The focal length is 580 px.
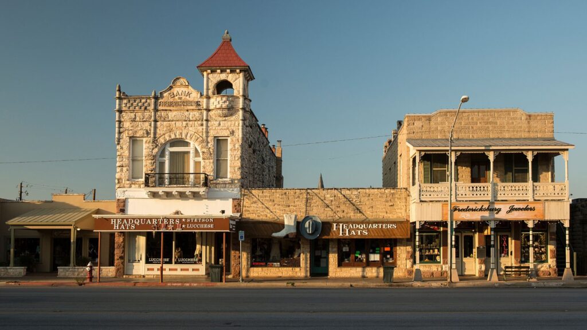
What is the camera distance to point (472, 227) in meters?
30.4

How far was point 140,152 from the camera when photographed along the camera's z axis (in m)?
32.0

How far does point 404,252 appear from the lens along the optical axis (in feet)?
100

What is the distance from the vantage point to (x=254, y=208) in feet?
102

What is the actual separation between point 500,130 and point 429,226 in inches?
242

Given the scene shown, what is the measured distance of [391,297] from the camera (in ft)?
66.1

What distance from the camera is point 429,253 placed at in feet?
99.9

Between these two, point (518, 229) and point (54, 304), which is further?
point (518, 229)

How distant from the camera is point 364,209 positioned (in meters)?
31.0

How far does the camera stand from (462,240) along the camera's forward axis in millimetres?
30609

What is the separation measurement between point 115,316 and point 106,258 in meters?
22.1

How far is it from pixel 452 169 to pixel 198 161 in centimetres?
1339

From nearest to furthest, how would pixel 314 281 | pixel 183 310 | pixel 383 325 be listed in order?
pixel 383 325
pixel 183 310
pixel 314 281

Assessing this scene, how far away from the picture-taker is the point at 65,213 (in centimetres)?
3481

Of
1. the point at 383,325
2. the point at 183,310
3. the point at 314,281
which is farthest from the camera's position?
the point at 314,281

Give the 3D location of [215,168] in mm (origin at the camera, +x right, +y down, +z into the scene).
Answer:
(-4237, 171, 31438)

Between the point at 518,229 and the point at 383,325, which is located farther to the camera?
the point at 518,229

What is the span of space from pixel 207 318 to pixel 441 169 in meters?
19.3

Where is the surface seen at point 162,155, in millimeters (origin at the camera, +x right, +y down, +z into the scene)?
(-7191, -519, 31875)

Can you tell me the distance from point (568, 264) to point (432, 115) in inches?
386

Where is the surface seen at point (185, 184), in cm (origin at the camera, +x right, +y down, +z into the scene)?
(-582, 103, 3127)

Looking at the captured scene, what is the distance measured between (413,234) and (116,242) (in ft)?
52.4

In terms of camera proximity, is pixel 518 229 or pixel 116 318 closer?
pixel 116 318
